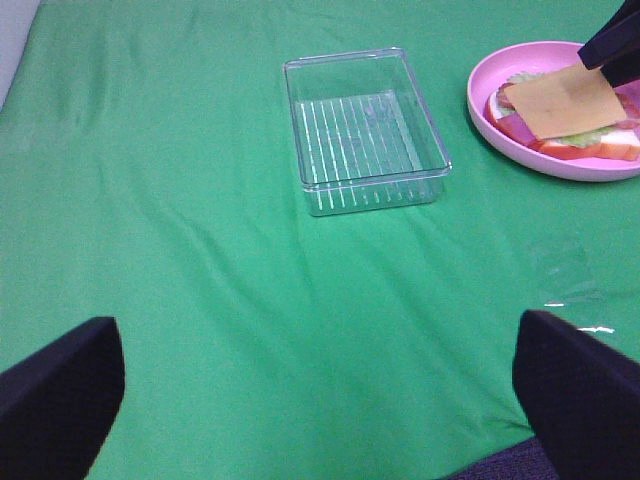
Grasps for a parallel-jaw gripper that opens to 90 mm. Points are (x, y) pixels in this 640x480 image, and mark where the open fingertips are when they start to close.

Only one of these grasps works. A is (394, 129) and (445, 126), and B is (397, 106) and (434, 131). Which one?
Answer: A

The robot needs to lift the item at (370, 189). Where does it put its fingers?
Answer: [[389, 119], [441, 117]]

